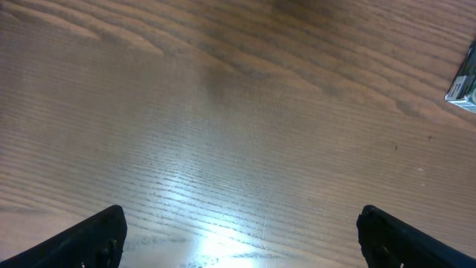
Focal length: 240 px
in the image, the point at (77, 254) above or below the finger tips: below
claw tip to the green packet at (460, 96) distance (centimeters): 27.5
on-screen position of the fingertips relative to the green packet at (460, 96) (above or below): below
